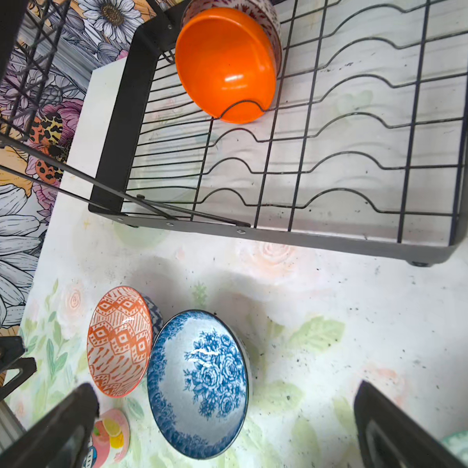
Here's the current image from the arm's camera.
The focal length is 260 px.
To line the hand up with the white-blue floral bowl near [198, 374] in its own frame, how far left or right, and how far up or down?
Left by 2.5cm, then down by 15.6cm

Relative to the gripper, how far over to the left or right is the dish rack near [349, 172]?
Right by 12.4cm

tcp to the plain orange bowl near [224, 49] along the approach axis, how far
26.5cm

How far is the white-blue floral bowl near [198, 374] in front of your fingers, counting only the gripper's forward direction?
13.7cm

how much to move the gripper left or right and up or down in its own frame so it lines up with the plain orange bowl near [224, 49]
Right by 0.5cm, then up by 13.7cm

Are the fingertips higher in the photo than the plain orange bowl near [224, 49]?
No

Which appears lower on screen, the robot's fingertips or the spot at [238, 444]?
The spot at [238, 444]

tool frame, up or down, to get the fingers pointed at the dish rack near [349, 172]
Up

